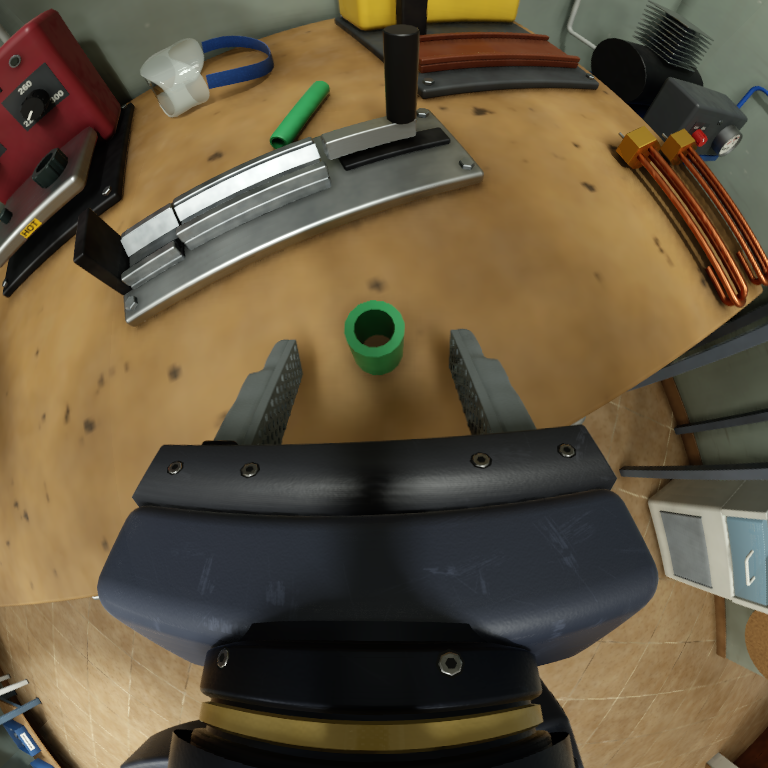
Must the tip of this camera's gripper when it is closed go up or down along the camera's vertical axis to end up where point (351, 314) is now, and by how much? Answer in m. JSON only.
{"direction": "up", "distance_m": 0.021}

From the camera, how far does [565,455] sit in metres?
0.069

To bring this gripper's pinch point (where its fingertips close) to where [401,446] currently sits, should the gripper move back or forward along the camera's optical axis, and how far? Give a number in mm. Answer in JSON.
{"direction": "back", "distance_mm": 87}

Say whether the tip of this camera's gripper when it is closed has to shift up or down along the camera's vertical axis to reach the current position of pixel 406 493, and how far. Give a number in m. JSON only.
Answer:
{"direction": "down", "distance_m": 0.036}

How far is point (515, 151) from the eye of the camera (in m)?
0.247

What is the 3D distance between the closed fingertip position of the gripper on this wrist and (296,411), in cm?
7.3

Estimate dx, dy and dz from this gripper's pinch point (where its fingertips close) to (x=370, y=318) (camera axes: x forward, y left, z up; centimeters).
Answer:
(2.5, 0.3, 2.1)

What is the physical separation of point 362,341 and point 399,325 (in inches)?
1.64

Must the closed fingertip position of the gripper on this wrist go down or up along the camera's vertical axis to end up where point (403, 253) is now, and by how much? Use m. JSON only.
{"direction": "up", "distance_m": 0.074}

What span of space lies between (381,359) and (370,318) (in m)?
0.026

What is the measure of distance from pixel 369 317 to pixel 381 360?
2.6 cm

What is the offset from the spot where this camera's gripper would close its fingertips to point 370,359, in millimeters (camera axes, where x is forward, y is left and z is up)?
(13, 2, -3)

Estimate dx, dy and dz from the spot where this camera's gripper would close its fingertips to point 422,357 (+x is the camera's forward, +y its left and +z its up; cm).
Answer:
(4.9, -2.8, 0.1)

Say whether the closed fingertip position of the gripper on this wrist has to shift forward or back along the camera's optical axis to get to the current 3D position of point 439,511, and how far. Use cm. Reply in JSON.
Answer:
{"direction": "back", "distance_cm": 10.1}

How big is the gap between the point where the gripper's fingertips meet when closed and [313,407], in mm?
66

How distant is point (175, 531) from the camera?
56 millimetres

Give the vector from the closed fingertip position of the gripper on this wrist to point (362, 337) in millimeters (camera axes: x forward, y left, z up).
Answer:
(42, 8, 13)

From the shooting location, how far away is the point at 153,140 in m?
0.276

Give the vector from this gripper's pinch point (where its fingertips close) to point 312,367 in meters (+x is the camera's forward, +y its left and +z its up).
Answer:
(0.050, 0.040, -0.005)

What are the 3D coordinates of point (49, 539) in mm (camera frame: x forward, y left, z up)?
(191, 306, -142)
